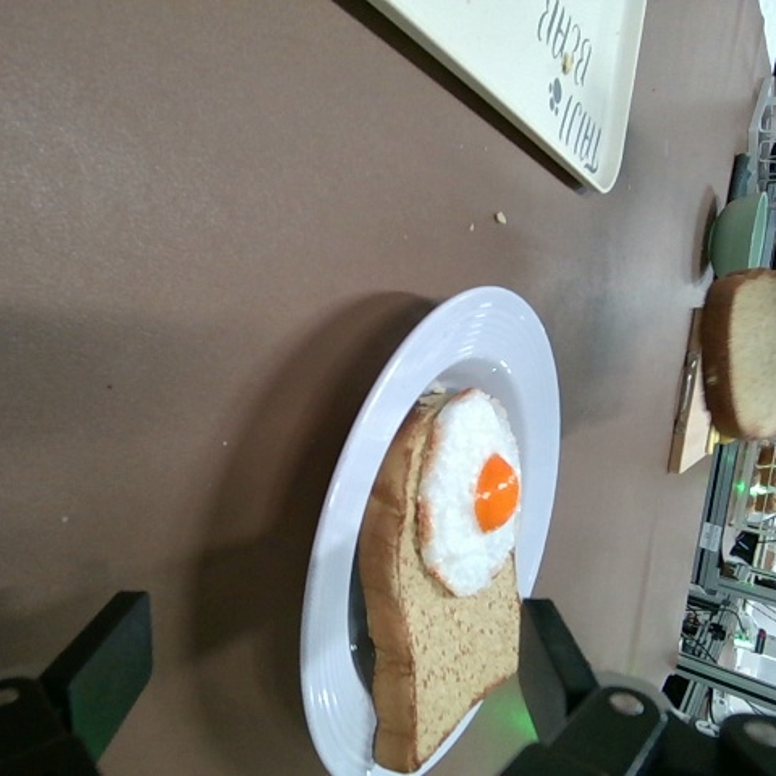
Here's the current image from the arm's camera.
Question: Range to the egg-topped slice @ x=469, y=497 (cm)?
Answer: 26.6 cm

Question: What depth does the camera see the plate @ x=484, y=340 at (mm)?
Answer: 271 mm

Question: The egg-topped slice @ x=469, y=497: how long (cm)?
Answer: 9.0 cm

